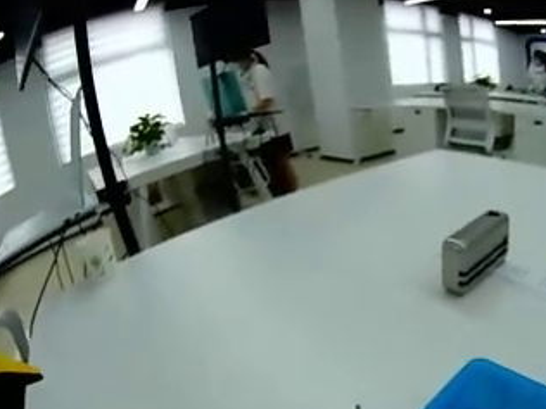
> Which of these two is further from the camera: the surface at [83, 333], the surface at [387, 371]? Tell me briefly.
My answer is the surface at [83, 333].
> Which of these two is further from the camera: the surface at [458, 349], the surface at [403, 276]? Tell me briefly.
My answer is the surface at [403, 276].
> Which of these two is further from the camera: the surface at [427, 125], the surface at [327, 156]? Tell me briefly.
My answer is the surface at [327, 156].
